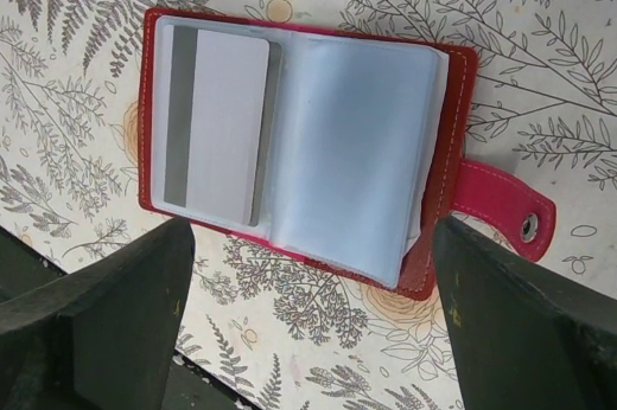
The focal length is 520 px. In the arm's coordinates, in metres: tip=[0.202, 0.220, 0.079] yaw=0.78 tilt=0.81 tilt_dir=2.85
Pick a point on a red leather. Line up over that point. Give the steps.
Red leather: pixel (496, 197)
Going straight down, the gripper lands at: (382, 184)
Error right in the picture ≈ 0.042 m
Error up in the picture ≈ -0.003 m
Picture right, in the arm's axes = (cos(yaw), sin(yaw)) = (cos(0.78), sin(0.78)) = (0.711, 0.703)
Picture up, in the arm's axes = (-sin(yaw), cos(yaw)) = (-0.703, 0.711)
Move = error right · picture right + error up · picture up = 0.042 · (0.711, 0.703) + (-0.003) · (-0.703, 0.711) = (0.032, 0.027) m
Target = tip + move = (0.202, 0.220) + (0.032, 0.027) = (0.234, 0.247) m
Length of the move = √(0.032² + 0.027²) = 0.042 m
Lined up to begin with (within 0.02 m)? 0.042 ≥ 0.02, so no
